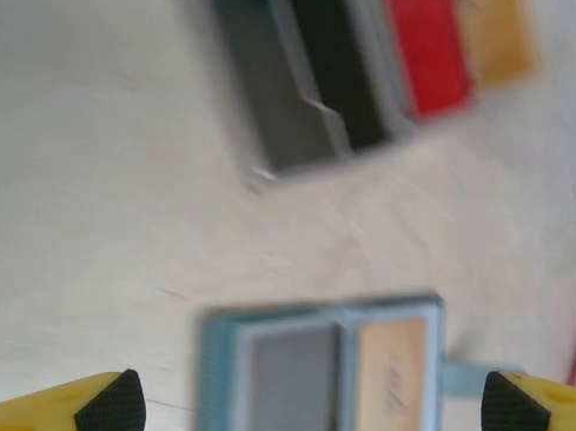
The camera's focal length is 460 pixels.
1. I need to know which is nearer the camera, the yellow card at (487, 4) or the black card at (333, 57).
black card
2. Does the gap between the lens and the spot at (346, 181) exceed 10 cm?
yes
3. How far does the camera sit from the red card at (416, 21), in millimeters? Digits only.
181
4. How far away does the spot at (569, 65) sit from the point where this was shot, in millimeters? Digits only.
389
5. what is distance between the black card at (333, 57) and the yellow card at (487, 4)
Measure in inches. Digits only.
3.2
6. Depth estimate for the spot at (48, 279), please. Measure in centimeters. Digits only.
15.7
